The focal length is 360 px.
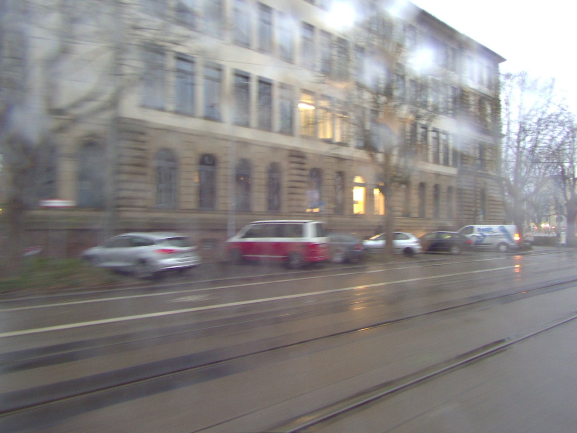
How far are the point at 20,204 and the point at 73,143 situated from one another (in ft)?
25.3

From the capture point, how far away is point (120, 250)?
11.8m

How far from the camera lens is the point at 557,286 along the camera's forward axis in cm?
899

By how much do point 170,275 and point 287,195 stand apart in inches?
474

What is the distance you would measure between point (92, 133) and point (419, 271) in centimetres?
1527

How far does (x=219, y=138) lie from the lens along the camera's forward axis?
19.5 metres

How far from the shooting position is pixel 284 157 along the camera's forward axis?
22208 millimetres

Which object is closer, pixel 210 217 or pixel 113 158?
pixel 113 158

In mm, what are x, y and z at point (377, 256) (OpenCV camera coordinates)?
(4463, 1910, 18089)

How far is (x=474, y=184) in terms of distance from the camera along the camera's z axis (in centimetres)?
3595

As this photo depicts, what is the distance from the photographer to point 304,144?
23.2m

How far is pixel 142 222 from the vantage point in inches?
653

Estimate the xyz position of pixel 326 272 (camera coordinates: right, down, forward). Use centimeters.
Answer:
(126, 180, 1189)

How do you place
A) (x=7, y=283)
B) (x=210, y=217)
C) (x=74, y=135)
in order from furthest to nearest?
(x=210, y=217) > (x=74, y=135) > (x=7, y=283)

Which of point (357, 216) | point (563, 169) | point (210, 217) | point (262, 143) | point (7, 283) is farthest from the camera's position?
point (563, 169)

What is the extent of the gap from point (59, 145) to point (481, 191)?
123 ft

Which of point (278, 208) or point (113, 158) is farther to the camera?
point (278, 208)

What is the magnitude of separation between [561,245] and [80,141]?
1544 inches

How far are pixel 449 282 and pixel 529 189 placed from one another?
2463 centimetres

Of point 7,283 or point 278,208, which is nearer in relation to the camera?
point 7,283

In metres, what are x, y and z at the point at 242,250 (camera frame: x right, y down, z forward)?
(-2.07, 1.47, 15.95)

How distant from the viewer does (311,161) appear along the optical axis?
77.5 feet

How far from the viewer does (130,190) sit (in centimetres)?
1639
